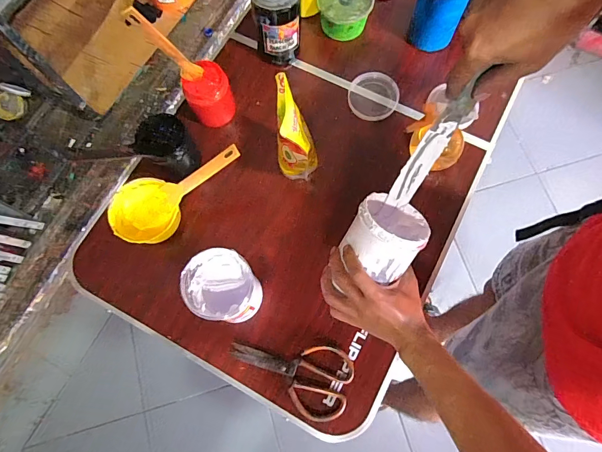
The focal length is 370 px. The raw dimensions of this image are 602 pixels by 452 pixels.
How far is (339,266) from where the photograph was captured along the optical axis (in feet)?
1.63

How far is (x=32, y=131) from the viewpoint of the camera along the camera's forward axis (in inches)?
55.65

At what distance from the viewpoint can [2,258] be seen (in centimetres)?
118.4

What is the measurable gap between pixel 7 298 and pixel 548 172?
199.4cm

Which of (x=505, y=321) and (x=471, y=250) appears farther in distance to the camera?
(x=471, y=250)

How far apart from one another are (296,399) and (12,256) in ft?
3.72

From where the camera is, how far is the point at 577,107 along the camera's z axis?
149.5 centimetres

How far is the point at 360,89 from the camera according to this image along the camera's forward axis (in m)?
0.74

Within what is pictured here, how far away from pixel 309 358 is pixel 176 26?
57.94 inches

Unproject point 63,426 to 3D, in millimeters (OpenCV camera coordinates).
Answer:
(-784, 661, 1211)

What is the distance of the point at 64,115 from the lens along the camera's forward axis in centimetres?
142.9

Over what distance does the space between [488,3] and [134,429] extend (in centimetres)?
144.8

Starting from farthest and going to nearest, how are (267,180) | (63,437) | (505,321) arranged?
(63,437)
(267,180)
(505,321)

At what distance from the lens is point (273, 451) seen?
1241 mm

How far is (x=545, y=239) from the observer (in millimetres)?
617

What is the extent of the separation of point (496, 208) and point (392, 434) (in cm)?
90.9

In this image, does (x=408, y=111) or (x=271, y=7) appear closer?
(x=271, y=7)

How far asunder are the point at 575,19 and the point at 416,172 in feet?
0.74

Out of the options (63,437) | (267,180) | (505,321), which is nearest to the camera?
(505,321)

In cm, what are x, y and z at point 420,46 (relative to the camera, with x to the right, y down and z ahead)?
(25.6, -38.5, 78.9)

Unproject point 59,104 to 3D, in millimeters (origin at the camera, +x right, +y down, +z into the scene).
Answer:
(-945, -475, 1435)

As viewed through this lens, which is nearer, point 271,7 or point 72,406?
point 271,7

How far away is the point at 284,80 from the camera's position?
533 mm
